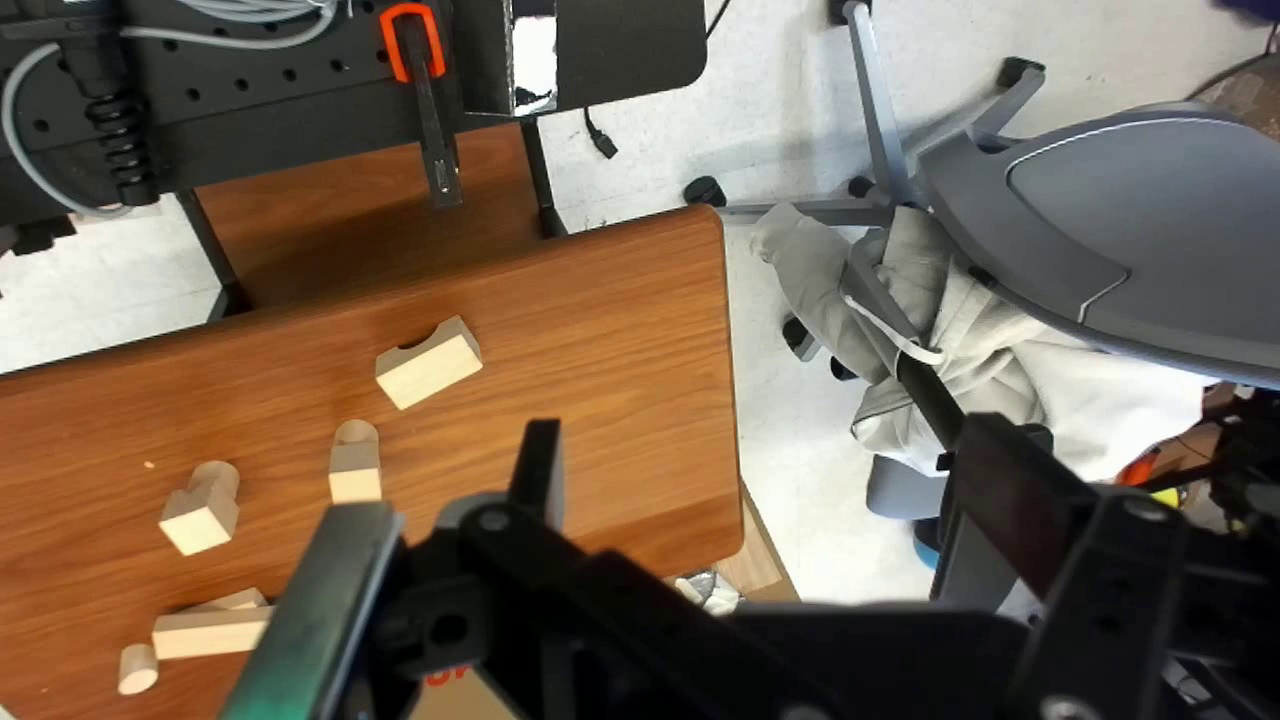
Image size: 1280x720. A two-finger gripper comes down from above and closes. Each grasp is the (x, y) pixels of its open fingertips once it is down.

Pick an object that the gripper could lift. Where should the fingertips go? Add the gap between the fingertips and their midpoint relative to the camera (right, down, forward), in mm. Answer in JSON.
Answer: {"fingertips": [[394, 318], [453, 393]], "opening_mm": 68, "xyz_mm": [-142, -4, 480]}

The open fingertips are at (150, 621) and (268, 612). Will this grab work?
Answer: Yes

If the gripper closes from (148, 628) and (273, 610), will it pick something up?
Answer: Yes

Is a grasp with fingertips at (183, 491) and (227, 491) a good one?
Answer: No

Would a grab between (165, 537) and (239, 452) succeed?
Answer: Yes

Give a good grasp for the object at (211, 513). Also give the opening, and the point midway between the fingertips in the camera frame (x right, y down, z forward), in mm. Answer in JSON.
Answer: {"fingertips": [[160, 493], [249, 489]], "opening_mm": 50, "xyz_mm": [-276, 81, 465]}

